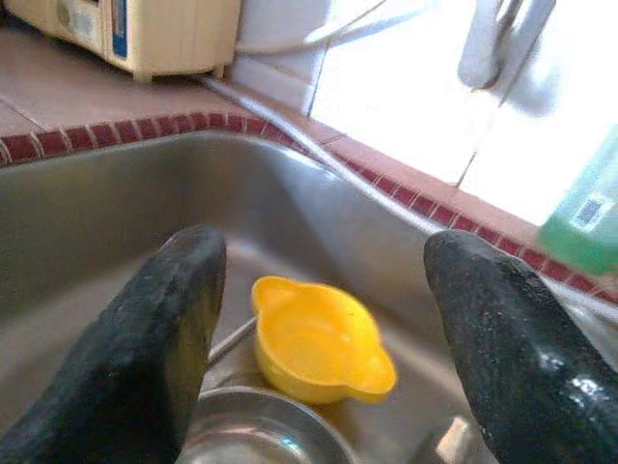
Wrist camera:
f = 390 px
The z-distance from the camera to the cup is 36 centimetres.
The cup is roughly 11 centimetres across.
